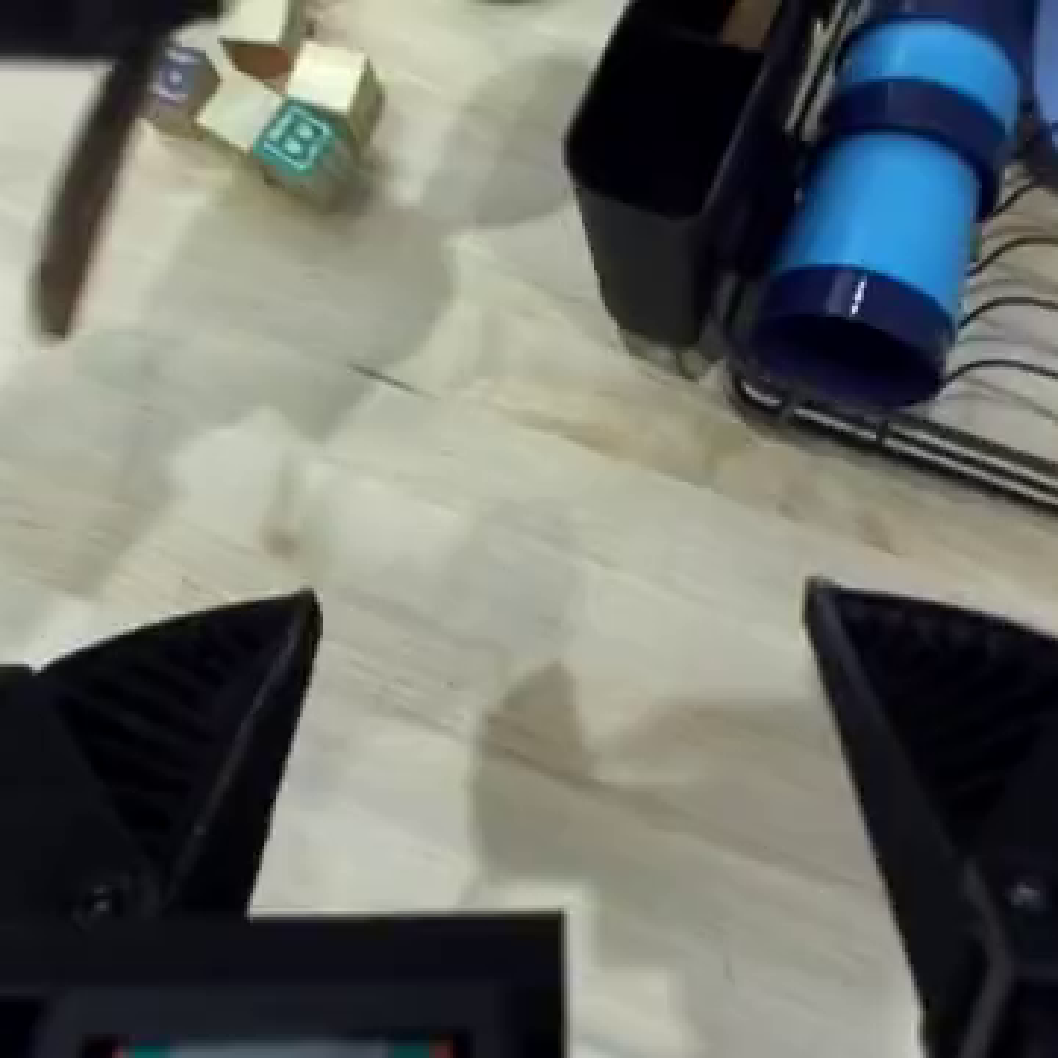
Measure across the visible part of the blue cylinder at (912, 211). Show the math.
Physical span ≈ 6.1 cm
Edges: (809, 182), (971, 228)
Span in the image = √((971 - 809)² + (228 - 182)²) = 168 px
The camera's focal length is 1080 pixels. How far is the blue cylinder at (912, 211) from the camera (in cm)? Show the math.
Distance = focal length · physical span / span in the image = 1080 · 6.1 / 168 = 39.2 cm
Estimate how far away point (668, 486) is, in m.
0.462
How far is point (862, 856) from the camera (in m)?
0.429
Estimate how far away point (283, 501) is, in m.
0.469
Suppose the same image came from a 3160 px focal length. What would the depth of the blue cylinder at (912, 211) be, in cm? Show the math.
Distance = focal length · physical span / span in the image = 3160 · 6.1 / 168 = 114.7 cm
